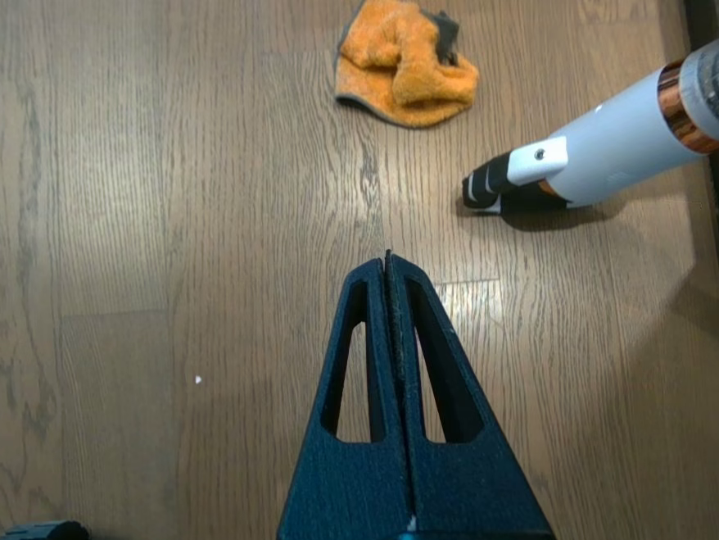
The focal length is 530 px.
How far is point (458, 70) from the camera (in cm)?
58.5
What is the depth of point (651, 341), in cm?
57.7
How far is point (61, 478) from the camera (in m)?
0.587
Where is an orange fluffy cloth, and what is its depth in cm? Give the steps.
Pixel: (404, 74)
Opposite edges: (340, 43), (476, 85)
Size in pixels = sqrt((476 - 340)**2 + (85 - 43)**2) = 142 px
Actual size ~ 16.6 cm
Depth = focal length * actual size / size in pixels = 530 * 16.6 / 142 = 62.0 cm
